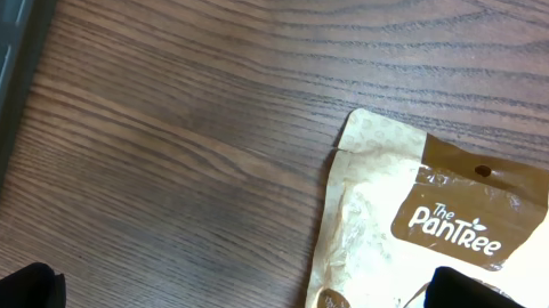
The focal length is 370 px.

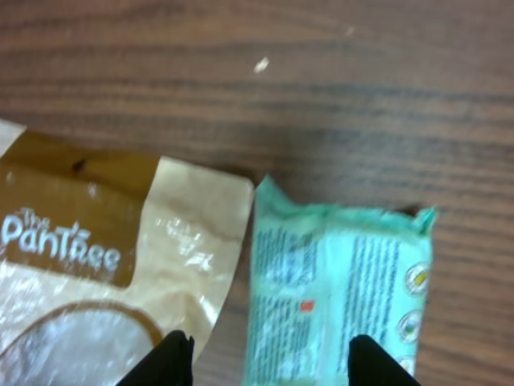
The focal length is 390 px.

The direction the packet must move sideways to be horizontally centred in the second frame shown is left.
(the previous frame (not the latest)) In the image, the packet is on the right.
